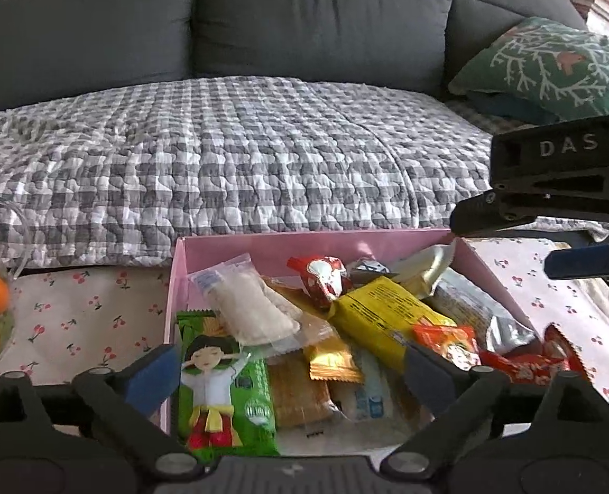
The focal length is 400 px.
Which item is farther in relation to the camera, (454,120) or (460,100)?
(460,100)

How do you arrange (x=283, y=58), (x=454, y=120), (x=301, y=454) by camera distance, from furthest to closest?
(x=283, y=58)
(x=454, y=120)
(x=301, y=454)

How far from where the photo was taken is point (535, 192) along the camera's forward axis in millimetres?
115

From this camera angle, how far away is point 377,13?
0.725 meters

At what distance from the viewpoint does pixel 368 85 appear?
0.776 m

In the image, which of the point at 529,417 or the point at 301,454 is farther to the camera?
the point at 301,454

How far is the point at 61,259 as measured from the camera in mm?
297

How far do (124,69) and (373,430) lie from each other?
759 mm

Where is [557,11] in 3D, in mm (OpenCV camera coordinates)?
(753, -698, 822)

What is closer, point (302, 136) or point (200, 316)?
point (200, 316)

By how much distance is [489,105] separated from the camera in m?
0.746

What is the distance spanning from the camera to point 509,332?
0.240 meters

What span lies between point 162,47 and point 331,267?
25.51 inches

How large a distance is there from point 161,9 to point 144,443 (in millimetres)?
837

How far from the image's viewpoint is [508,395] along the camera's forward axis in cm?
8.4

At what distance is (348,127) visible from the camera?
468 millimetres

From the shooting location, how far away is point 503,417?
8.2cm

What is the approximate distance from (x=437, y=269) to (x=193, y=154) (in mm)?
248

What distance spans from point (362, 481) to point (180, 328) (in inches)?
7.97

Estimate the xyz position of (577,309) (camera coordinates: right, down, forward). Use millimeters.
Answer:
(283, 62, 333)

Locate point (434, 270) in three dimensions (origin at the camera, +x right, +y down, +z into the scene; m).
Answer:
(0.096, 0.017, 0.279)

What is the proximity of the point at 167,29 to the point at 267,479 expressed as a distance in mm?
828

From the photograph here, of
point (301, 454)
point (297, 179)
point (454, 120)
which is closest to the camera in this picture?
point (301, 454)
